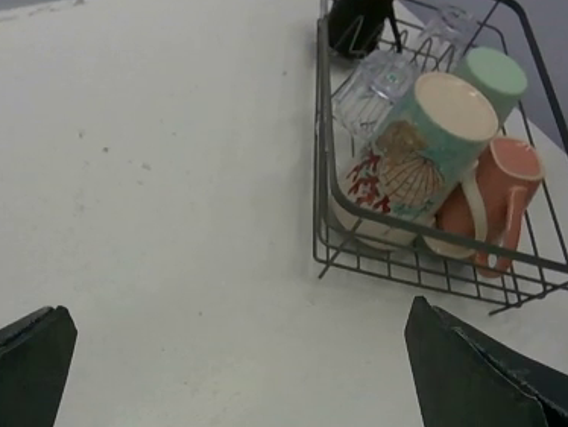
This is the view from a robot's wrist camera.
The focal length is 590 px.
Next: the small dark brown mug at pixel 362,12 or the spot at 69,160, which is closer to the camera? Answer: spot at 69,160
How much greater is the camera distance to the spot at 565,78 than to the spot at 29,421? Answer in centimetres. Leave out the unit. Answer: 68.2
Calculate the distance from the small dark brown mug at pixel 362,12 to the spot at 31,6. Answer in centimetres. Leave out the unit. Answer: 35.4
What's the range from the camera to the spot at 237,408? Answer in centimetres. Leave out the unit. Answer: 43.1
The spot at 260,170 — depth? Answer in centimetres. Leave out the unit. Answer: 58.4
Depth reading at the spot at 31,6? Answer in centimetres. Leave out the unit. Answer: 62.2
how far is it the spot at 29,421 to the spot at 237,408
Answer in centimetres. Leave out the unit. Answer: 32.7
